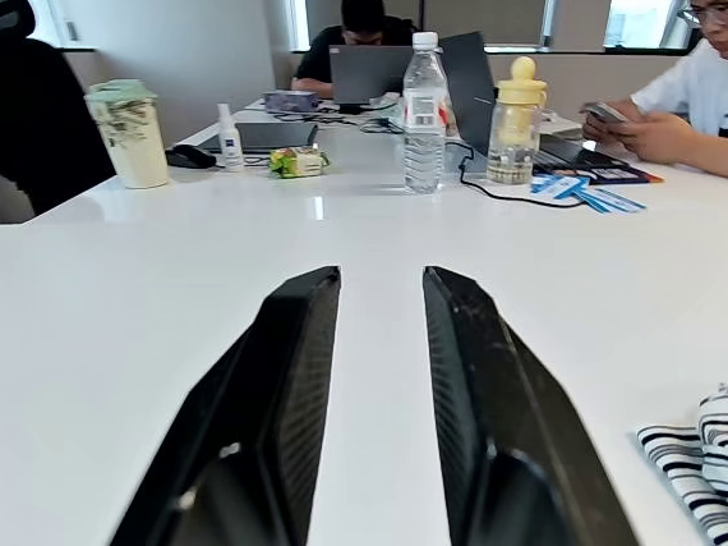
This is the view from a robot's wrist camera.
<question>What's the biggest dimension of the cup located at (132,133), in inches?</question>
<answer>6.5 inches.</answer>
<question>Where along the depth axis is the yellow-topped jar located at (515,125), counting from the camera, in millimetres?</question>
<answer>642 millimetres.</answer>
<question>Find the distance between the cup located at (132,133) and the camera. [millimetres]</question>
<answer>589 millimetres.</answer>
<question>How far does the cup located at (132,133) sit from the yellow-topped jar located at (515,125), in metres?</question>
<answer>0.602 metres.</answer>
